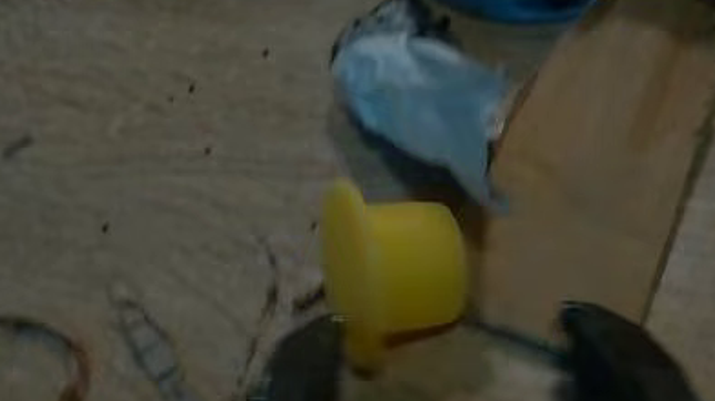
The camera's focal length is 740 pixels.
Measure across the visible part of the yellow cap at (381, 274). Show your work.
True size: about 2.5 cm
Edge pixels: (324, 277), (470, 270)
Size in pixels = sqrt((470 - 324)^2 + (277 - 270)^2) = 146 px
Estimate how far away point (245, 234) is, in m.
0.142
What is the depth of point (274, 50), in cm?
17.7
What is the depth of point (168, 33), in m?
0.188
